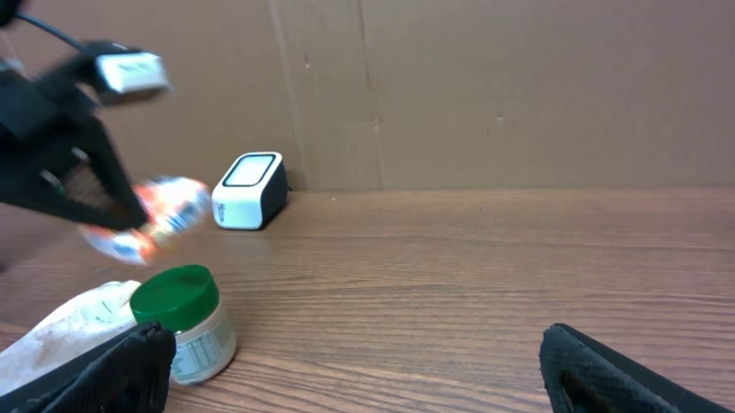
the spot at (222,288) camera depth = 448 millimeters.
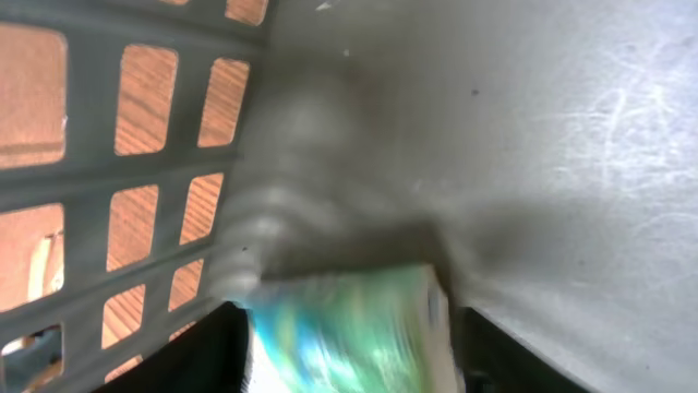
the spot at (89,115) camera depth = 73 millimeters.
